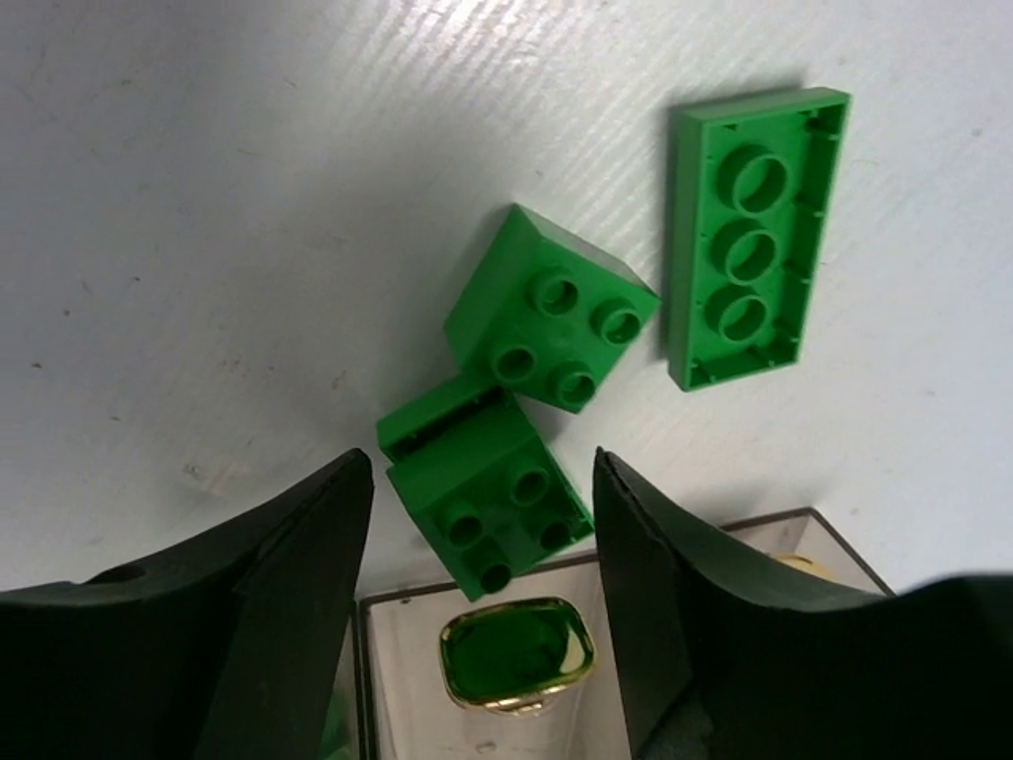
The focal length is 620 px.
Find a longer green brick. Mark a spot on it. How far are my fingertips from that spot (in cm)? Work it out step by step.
Where the fingertips would meet: pixel (480, 458), depth ≈ 14.9 cm
Longer green brick: pixel (754, 157), depth ≈ 12.0 cm
Forward = object depth - fingertip depth = 12.0 - 14.9 = -2.9 cm
Right of the fingertips ≈ 5.5 cm
Down from the fingertips ≈ -6.2 cm
Straight-line distance = sqrt(forward^2 + right^2 + down^2) = sqrt((-2.9)^2 + 5.5^2 + (-6.2)^2) = 8.8 cm
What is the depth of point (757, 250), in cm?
13.8
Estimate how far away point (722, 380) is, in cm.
15.0
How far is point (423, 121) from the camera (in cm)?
11.3
